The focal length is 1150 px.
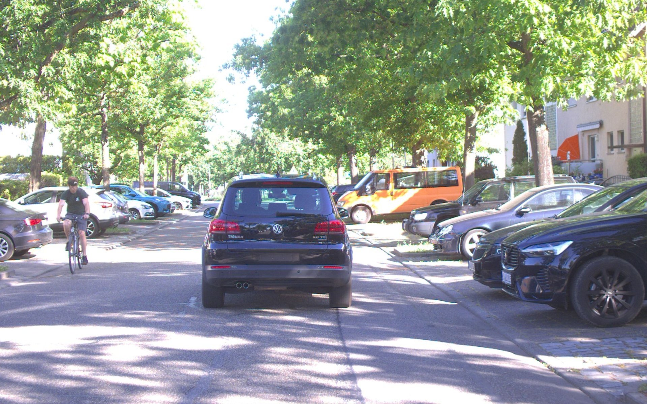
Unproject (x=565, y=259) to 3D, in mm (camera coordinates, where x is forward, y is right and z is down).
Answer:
(11763, 2493, 627)

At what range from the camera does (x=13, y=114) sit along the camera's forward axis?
2802 centimetres

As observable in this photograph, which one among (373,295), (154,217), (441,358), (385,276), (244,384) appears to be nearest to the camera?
(244,384)

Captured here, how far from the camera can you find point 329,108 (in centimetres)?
6552

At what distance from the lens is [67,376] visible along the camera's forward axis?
9328 millimetres

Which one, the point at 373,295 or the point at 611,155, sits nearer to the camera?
the point at 373,295

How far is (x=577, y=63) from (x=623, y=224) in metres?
16.7

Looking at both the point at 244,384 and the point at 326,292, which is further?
the point at 326,292

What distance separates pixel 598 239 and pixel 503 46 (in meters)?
12.3

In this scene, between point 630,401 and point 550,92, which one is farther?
point 550,92

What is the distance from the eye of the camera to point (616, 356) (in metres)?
10.2

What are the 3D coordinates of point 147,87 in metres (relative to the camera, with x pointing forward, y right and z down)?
(44.04, -6.64, -4.20)

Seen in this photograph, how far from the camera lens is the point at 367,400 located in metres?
8.31

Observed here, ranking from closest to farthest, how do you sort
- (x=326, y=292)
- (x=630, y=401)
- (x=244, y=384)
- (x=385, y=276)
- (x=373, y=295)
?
(x=630, y=401) < (x=244, y=384) < (x=326, y=292) < (x=373, y=295) < (x=385, y=276)

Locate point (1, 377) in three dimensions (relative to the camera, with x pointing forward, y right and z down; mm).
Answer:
(9477, -2626, 1464)

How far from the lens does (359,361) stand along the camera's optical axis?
1003cm

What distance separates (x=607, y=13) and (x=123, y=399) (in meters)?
16.2

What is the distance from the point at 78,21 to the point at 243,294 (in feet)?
50.8

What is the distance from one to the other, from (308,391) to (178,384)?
1071mm

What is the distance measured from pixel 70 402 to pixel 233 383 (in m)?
1.29

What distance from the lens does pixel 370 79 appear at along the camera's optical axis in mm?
41837

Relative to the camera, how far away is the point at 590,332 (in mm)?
11576

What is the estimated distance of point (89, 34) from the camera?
31955 mm
